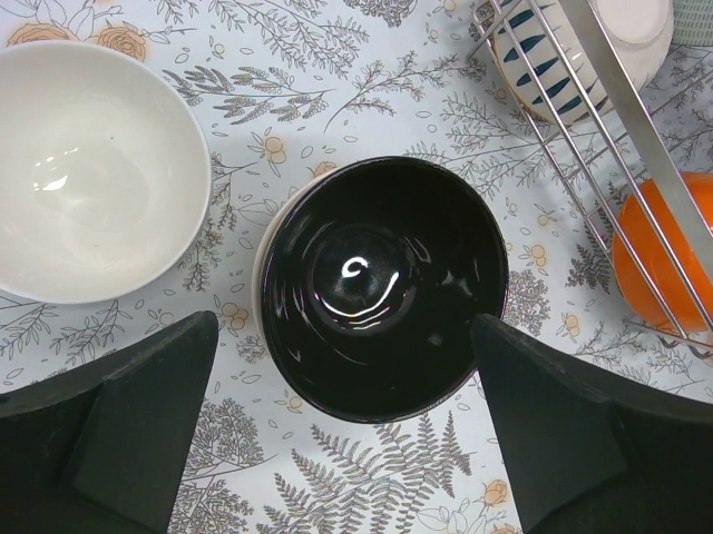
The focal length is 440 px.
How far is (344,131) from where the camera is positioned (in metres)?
0.287

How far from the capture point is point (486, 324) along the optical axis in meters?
0.137

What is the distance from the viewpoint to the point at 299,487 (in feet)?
0.908

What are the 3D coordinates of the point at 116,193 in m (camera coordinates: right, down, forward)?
(-0.129, -0.044, 0.242)

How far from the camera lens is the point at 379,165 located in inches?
6.69

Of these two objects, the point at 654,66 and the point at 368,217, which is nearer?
the point at 368,217

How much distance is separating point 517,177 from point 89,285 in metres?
0.280

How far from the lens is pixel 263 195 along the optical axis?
10.80 inches

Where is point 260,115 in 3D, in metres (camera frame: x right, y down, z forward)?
(-0.055, -0.098, 0.274)

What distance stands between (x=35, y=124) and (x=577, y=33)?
0.880ft

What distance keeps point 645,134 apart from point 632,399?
0.628ft

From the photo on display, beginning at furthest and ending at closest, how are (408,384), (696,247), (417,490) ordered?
(417,490) → (696,247) → (408,384)

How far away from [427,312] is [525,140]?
176 millimetres

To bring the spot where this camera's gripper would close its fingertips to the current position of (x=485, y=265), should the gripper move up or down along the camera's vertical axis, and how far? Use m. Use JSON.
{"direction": "up", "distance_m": 0.021}

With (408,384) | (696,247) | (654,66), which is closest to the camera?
(408,384)

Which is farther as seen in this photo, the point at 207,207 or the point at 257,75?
the point at 257,75

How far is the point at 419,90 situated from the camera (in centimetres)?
29.9

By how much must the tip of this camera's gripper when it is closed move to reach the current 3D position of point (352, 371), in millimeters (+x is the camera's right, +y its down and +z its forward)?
(4, 29, 56)

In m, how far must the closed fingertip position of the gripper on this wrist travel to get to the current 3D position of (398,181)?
0.071

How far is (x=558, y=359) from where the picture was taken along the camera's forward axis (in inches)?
3.94

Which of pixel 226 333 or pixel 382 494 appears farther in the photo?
pixel 382 494

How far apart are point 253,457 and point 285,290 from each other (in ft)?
0.451

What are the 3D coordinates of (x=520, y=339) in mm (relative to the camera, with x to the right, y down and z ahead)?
(45, 18, 114)

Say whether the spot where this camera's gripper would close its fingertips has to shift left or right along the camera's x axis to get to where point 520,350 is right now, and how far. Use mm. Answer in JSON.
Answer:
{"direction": "right", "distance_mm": 45}

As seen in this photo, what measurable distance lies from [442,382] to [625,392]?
0.123 m

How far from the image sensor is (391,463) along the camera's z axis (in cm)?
29.1

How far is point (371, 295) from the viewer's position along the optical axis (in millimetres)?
230
